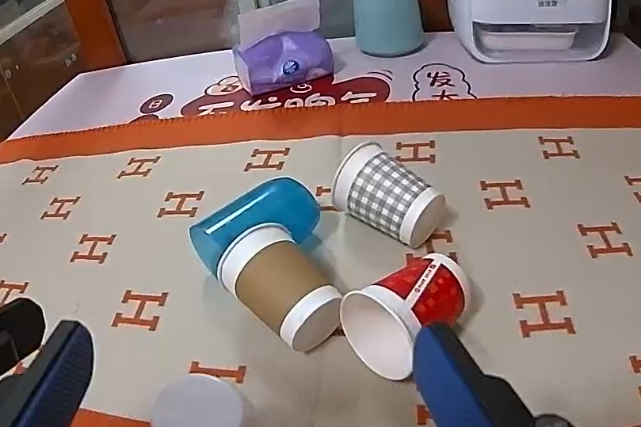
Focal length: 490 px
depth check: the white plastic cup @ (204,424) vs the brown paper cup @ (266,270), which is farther The brown paper cup lies farther out.
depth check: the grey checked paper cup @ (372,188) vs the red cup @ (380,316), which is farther The grey checked paper cup lies farther out.
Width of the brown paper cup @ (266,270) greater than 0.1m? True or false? false
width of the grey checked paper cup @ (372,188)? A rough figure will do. I'd put it at 0.06m.
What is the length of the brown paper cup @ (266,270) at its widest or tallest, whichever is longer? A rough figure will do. 0.10m end to end.
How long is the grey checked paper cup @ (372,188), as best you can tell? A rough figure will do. 0.10m, roughly.
